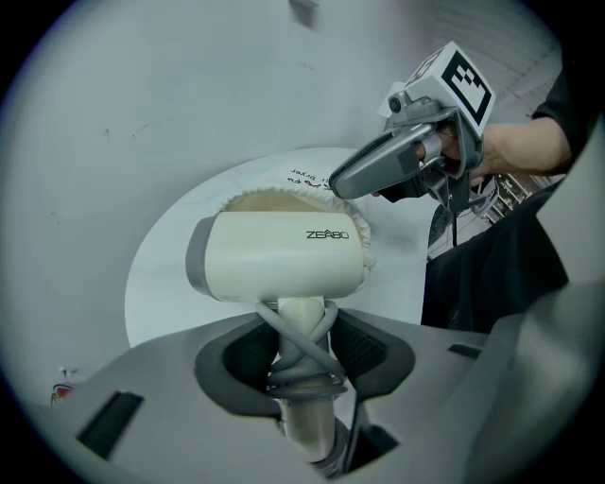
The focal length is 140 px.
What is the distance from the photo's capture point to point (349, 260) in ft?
0.316

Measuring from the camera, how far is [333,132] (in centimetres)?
58.4

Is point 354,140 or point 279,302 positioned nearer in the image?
point 279,302

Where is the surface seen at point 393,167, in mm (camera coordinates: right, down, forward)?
(75, -62, 99)

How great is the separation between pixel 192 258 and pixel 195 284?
20 mm

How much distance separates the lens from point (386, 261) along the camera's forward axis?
0.746 feet

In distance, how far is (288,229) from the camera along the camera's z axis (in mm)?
99

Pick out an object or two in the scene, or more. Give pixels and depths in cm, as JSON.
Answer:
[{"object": "cream hair dryer", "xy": [279, 256], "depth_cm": 9.3}]

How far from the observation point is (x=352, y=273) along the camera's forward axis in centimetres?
9.7

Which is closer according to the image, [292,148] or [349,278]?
[349,278]

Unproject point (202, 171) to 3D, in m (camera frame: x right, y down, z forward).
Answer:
(-0.285, -0.199, 0.328)

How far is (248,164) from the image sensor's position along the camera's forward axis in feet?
1.314

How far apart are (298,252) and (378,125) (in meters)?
1.274

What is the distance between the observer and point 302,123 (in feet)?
1.487

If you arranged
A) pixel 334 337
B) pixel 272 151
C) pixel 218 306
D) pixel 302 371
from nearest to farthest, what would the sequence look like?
1. pixel 302 371
2. pixel 334 337
3. pixel 218 306
4. pixel 272 151

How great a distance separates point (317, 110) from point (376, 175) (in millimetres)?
576

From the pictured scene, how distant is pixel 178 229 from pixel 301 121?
0.534 meters

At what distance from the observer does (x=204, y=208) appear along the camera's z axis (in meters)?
0.265
